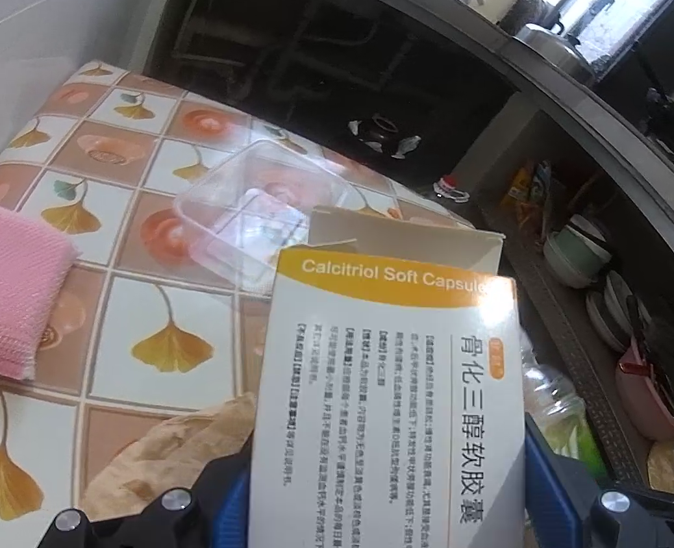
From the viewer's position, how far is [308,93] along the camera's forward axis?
1.296 m

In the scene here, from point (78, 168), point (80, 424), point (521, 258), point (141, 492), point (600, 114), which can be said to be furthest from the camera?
point (521, 258)

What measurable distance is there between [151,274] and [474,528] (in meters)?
0.256

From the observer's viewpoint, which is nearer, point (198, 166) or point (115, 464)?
point (115, 464)

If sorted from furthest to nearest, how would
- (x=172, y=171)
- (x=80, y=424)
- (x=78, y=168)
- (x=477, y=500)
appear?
(x=172, y=171), (x=78, y=168), (x=80, y=424), (x=477, y=500)

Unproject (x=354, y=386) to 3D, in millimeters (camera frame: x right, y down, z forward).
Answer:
(4, 28, 98)

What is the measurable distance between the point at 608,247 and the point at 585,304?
16.0 cm

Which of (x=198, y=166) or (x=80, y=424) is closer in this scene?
(x=80, y=424)

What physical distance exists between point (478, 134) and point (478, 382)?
3.842 feet

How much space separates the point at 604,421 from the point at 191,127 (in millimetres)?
860

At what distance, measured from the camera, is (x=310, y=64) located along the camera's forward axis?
122.3cm

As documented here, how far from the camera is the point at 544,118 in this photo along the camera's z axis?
89.1cm

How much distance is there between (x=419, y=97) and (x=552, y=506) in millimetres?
1453

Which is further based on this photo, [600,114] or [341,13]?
[341,13]

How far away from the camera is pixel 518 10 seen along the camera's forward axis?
3.858 ft

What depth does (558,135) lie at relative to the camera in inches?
36.52

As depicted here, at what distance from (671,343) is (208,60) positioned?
166.5 centimetres

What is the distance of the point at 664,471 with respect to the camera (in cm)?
50.0

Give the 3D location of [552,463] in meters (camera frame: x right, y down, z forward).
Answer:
(0.053, 0.046, 0.080)

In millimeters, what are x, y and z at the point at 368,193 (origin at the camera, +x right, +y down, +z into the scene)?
(37, -98, 476)

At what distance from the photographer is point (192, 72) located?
1.256 metres

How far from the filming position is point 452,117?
4.321 feet

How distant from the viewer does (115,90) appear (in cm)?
40.3
